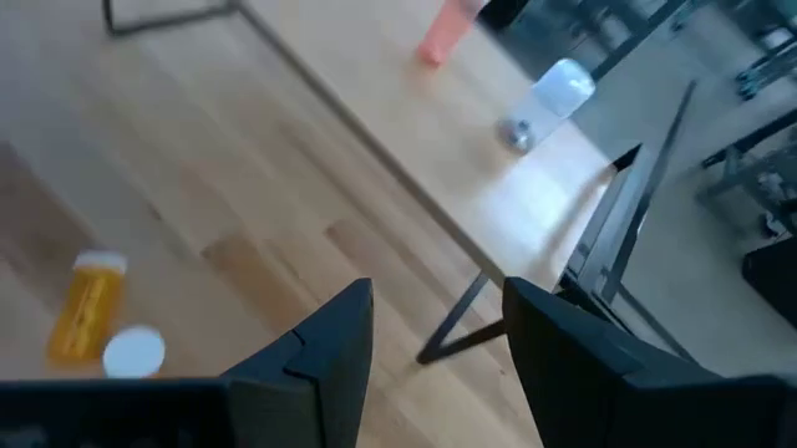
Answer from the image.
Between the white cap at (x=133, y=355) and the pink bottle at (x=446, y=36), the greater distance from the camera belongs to the pink bottle.
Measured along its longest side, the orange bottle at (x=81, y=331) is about 7 centimeters.
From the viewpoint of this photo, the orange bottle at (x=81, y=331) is 24 centimeters away.
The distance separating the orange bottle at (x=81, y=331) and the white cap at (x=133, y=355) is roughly 7 centimeters.
